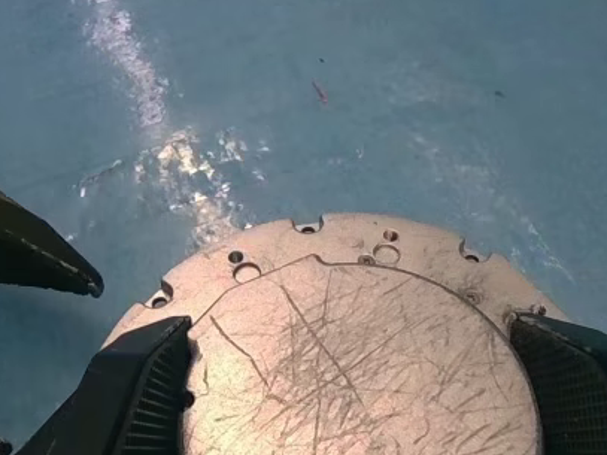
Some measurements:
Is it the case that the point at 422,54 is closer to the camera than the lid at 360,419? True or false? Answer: false
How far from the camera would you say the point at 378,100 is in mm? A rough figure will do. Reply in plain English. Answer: Relative to the camera, the point at 378,100 sits at a depth of 209 millimetres.
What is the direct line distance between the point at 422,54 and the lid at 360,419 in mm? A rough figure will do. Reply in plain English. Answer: The actual distance between the point at 422,54 and the lid at 360,419 is close to 170 millimetres.
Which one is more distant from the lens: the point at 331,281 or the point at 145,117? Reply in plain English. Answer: When the point at 331,281 and the point at 145,117 are compared by camera distance, the farther is the point at 145,117.
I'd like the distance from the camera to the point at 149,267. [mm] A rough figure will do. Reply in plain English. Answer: From the viewpoint of this photo, the point at 149,267 is 170 millimetres away.
